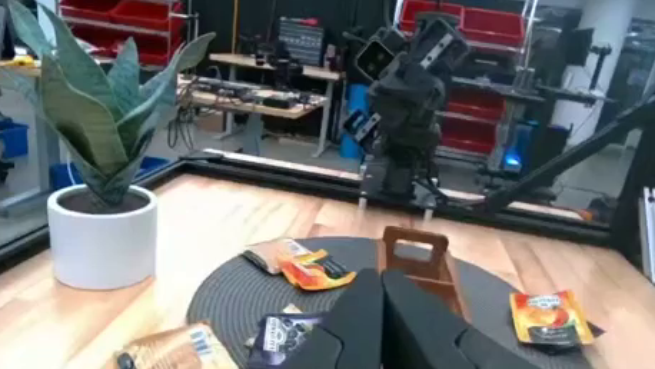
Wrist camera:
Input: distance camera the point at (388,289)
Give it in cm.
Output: 9.1 centimetres
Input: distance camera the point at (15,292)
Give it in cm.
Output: 40.6 centimetres
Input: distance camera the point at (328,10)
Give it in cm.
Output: 452.9 centimetres
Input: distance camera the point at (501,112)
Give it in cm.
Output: 426.5 centimetres
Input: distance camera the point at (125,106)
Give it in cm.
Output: 43.2 centimetres
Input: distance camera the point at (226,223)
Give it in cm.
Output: 61.3 centimetres
